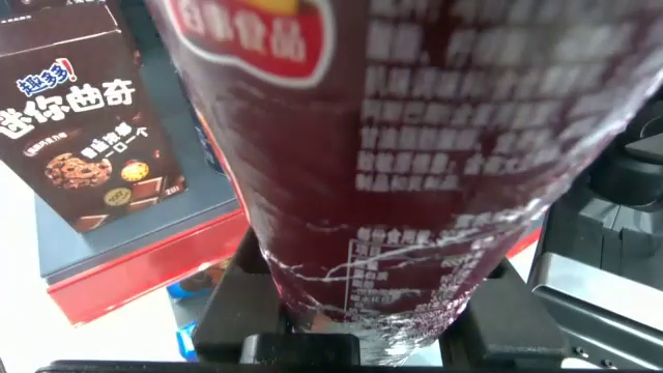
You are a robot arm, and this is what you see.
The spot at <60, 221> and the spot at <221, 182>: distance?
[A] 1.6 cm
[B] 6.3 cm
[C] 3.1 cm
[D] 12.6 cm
D
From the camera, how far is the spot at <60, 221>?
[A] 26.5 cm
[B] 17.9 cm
A
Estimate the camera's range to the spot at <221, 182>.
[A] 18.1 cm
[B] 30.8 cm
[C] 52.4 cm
B
